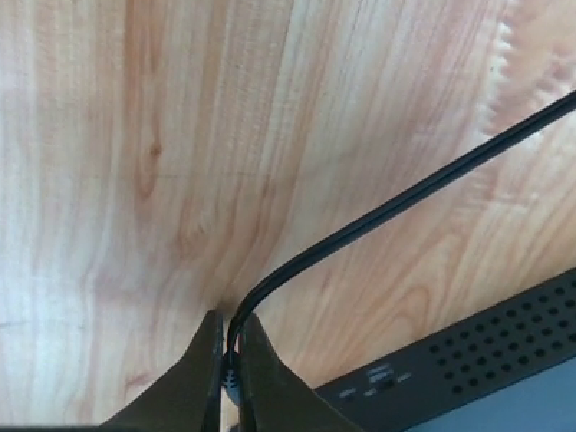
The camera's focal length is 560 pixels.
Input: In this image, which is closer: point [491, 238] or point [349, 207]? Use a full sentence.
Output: Of point [491, 238] and point [349, 207], the one in front from the camera's view is point [349, 207].
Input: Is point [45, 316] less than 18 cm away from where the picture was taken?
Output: yes
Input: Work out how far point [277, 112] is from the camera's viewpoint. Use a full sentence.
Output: The distance from the camera to point [277, 112] comes out to 11.5 cm.
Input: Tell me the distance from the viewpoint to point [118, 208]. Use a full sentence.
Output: The distance from the camera to point [118, 208] comes out to 11.9 cm.
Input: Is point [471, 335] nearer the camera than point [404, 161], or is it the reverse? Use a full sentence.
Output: Between point [404, 161] and point [471, 335], the nearer to the camera turns out to be point [404, 161].
